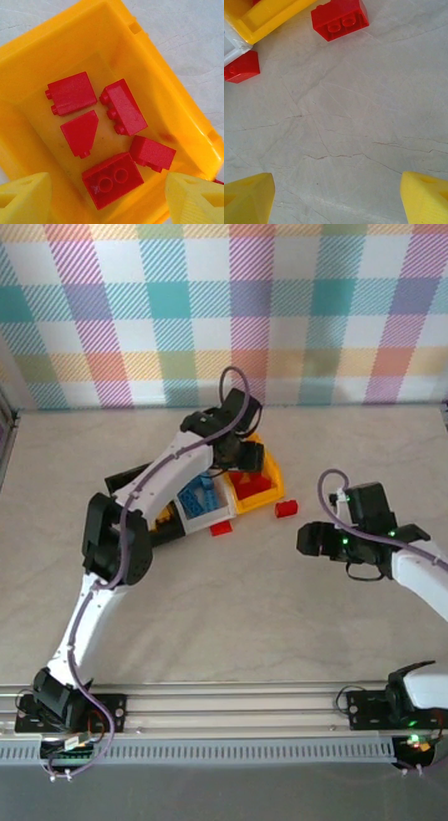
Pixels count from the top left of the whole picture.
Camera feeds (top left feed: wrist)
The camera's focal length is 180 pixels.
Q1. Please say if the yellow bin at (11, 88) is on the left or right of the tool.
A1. left

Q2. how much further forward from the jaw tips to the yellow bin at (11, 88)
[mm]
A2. 67 millimeters

